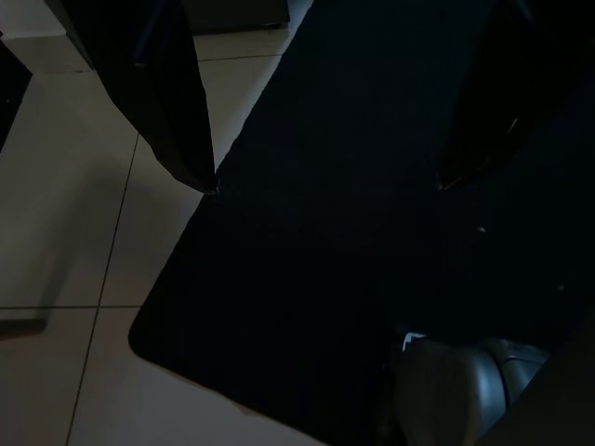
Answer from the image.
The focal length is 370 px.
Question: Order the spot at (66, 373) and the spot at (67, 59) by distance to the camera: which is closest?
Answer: The spot at (66, 373)

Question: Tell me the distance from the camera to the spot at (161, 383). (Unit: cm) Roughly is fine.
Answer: 60 centimeters

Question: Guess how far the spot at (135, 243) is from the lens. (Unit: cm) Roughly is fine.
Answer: 71 centimeters

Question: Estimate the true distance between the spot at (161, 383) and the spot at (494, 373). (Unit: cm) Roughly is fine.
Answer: 53 centimeters

